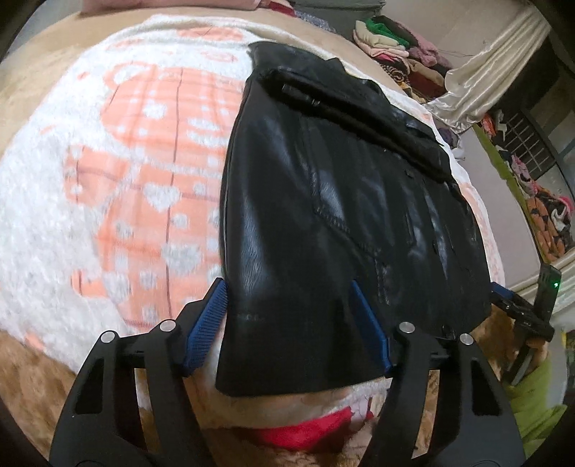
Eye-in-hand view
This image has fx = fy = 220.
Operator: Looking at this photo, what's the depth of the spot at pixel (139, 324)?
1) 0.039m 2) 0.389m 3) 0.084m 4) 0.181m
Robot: 3
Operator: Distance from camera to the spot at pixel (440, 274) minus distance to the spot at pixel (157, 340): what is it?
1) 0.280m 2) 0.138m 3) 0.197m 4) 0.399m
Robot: 2
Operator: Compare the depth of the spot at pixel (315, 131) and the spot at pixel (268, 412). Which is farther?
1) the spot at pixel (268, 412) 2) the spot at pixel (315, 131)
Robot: 2
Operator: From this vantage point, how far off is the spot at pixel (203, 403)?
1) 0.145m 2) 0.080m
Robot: 2
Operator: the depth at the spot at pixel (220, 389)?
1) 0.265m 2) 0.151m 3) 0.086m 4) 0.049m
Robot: 3
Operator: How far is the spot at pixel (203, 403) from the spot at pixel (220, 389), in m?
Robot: 0.012m
